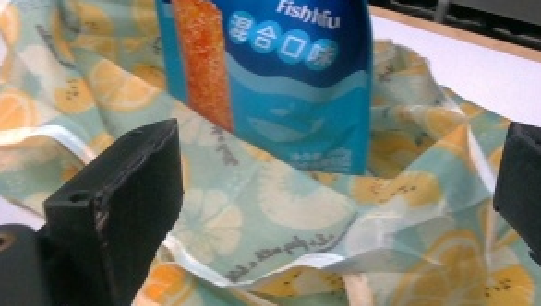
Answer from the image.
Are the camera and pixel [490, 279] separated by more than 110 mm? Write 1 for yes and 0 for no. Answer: 1
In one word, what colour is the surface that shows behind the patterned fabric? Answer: White
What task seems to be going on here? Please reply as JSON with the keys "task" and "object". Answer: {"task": "handling a packet that is in or behind patterned fabric, apparently to put it in or take it out", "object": "blue packet"}
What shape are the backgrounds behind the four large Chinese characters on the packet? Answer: Each of the four characters sits on a round, circular background.
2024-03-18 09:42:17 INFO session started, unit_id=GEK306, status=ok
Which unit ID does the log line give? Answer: The log line gives the unit ID as GEK306.
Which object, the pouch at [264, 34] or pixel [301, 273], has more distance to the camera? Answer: The pouch at [264, 34].
